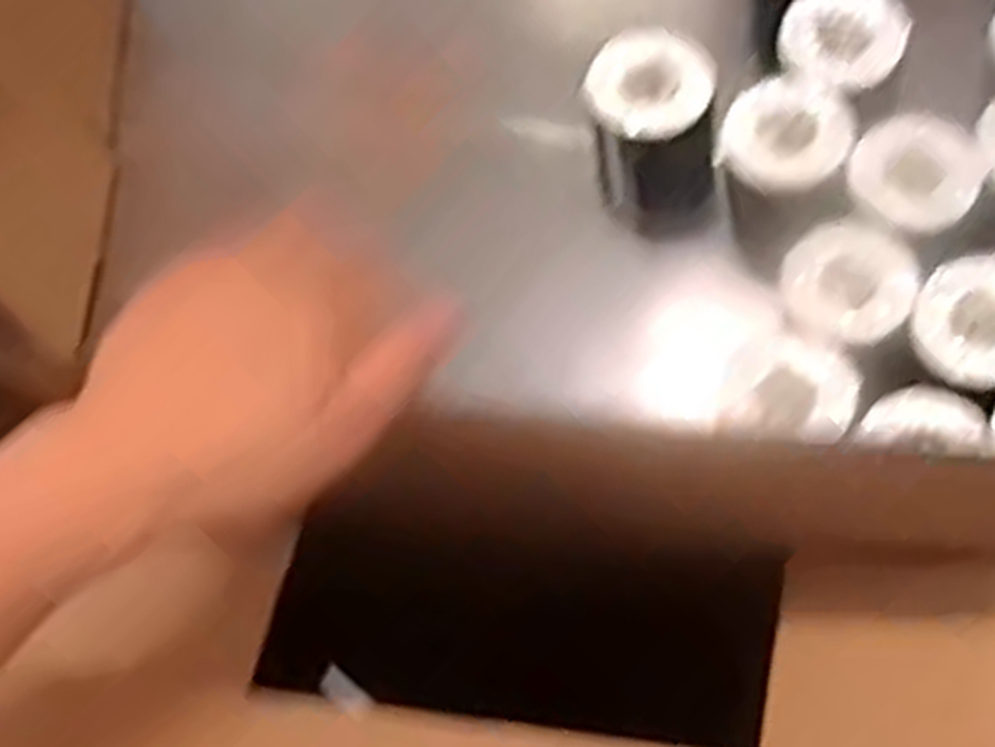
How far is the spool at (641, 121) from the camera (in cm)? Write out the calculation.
Opposite edges: (651, 29), (651, 238)
Actual size ≈ 16.5 cm
Apparent size = 238 − 29 = 209 px
Focal length ≈ 1310 px
Depth = focal length × actual size ÷ apparent size = 1310 × 16.5 ÷ 209 = 103.4 cm
